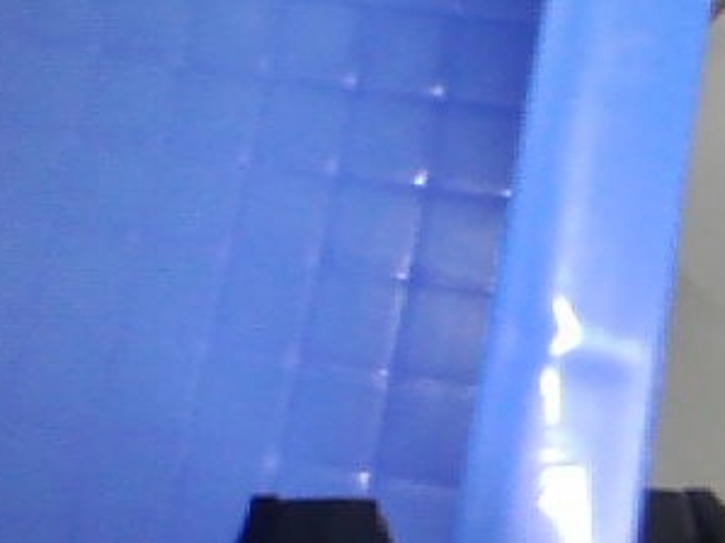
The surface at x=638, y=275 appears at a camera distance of 11 cm.
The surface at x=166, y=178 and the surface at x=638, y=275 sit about 17 cm from each other.
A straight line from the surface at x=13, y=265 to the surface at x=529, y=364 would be 19 cm long.
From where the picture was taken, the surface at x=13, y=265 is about 27 cm away.
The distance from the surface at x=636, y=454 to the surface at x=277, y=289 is 16 cm.
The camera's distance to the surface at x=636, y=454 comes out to 11 cm.
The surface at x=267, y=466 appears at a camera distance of 27 cm.
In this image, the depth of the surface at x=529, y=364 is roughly 11 cm.
